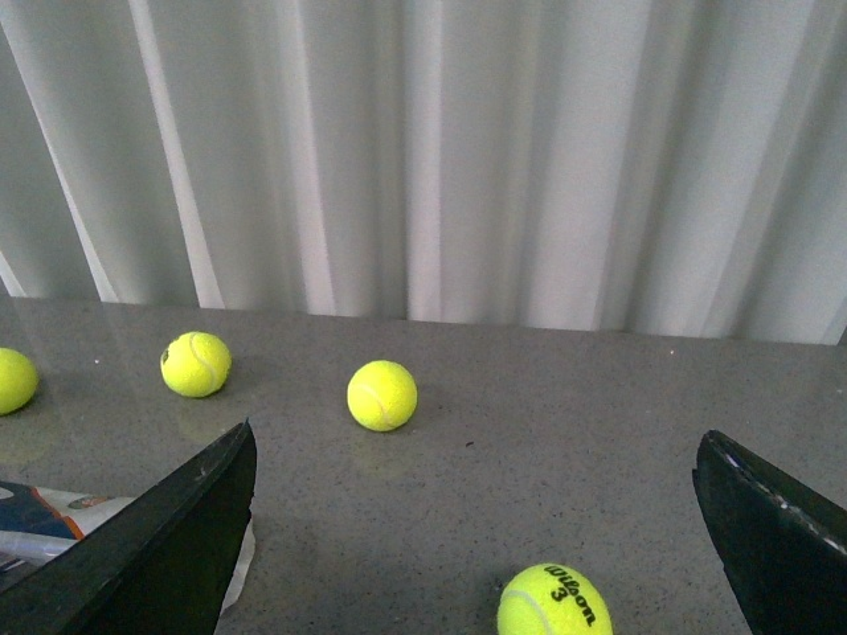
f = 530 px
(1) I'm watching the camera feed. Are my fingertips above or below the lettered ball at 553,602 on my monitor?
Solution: above
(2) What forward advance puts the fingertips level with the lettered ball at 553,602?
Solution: 10.6 centimeters
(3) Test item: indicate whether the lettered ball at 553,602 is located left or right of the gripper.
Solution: right
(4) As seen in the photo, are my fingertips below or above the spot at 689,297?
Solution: below
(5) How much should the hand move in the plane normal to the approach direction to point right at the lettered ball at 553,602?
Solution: 6.7 centimeters right; 22.2 centimeters down
